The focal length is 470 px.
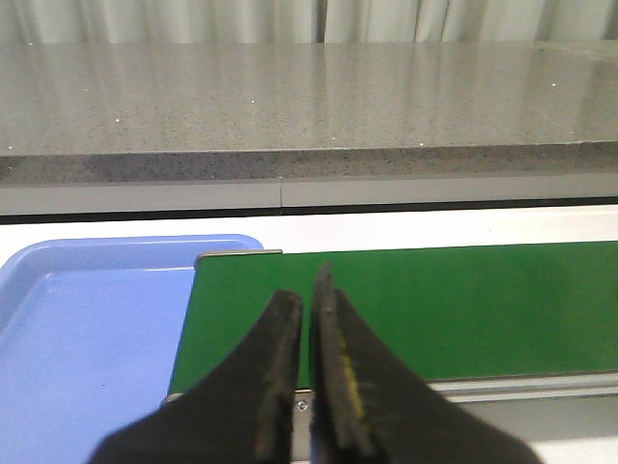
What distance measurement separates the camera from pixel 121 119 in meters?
0.667

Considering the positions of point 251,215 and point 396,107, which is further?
point 396,107

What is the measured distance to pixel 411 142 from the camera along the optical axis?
0.591 metres

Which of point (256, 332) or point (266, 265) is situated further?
point (266, 265)

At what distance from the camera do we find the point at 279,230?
1.953 feet

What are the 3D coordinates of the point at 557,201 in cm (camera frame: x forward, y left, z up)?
(63.9, -33.2, 1.2)

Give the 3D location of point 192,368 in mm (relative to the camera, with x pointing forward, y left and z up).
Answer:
(323, 79, -107)

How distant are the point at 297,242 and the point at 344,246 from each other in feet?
0.186

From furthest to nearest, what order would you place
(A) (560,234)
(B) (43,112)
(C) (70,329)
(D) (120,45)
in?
(D) (120,45)
(B) (43,112)
(A) (560,234)
(C) (70,329)

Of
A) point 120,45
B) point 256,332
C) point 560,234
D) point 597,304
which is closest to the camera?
point 256,332

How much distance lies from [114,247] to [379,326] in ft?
1.008

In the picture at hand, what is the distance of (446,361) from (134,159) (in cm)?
42.1

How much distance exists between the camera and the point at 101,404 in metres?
0.373

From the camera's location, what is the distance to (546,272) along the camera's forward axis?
0.410 metres

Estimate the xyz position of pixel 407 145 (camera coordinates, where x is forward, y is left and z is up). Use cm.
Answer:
(58.5, -12.0, 8.0)

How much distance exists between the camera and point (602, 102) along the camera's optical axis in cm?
70.7

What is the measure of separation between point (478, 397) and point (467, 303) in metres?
0.076

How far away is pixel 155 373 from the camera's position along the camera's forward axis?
1.313ft

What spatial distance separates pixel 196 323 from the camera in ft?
1.179

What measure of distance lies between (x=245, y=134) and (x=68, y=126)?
0.245 metres

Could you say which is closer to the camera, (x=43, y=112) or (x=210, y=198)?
(x=210, y=198)

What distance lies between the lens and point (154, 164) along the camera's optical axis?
57.4 cm

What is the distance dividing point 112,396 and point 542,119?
2.008 feet
